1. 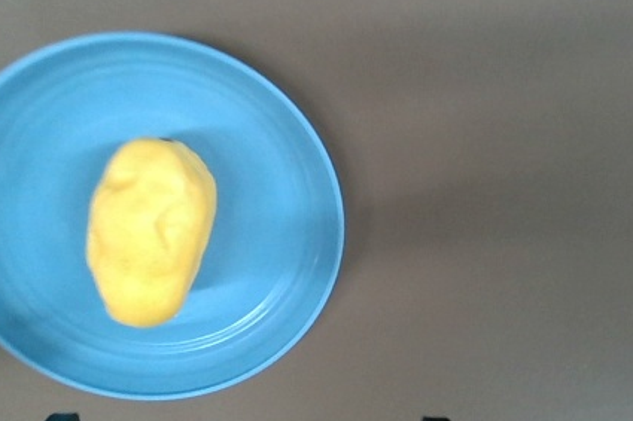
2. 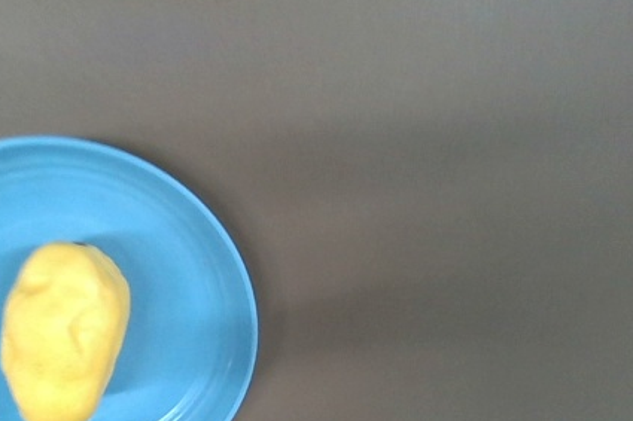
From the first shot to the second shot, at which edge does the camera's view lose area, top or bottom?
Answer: bottom
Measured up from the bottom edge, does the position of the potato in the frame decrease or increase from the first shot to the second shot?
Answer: decrease
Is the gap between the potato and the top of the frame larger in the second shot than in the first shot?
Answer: yes
